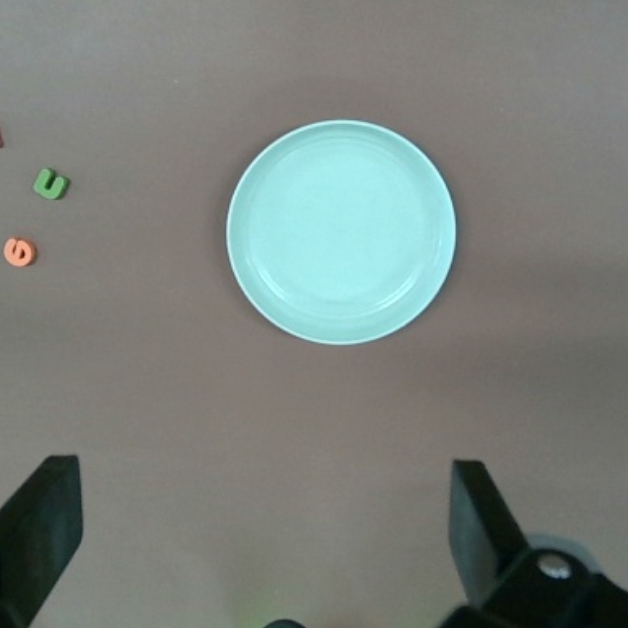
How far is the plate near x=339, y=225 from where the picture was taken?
56.6 centimetres.
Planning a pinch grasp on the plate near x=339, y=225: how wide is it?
19.8 centimetres.
